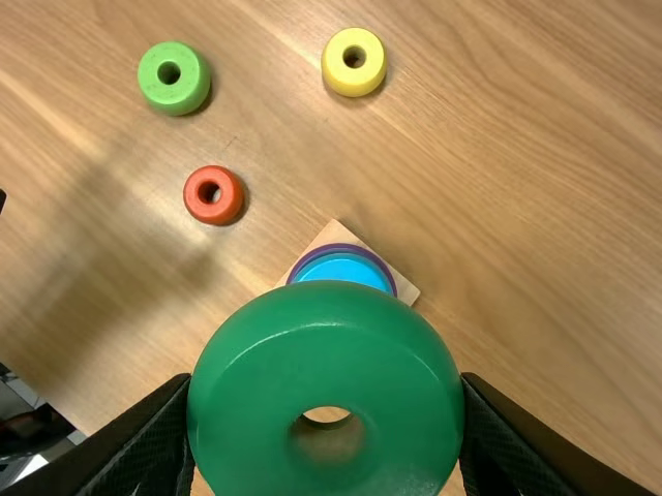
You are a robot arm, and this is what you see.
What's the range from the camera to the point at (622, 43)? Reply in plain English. Looking through the camera, the point at (622, 43) is about 30.3 centimetres away.
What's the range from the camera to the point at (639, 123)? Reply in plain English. Looking through the camera, the point at (639, 123) is about 30.2 centimetres away.
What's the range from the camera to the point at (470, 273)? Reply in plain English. Looking through the camera, the point at (470, 273) is about 30.7 centimetres away.
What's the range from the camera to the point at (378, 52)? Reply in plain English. Looking through the camera, the point at (378, 52) is about 29.1 centimetres away.
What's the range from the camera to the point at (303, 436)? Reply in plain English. Looking through the camera, the point at (303, 436) is about 8.7 centimetres away.
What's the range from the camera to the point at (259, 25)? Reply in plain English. Looking through the camera, the point at (259, 25) is about 31.4 centimetres away.
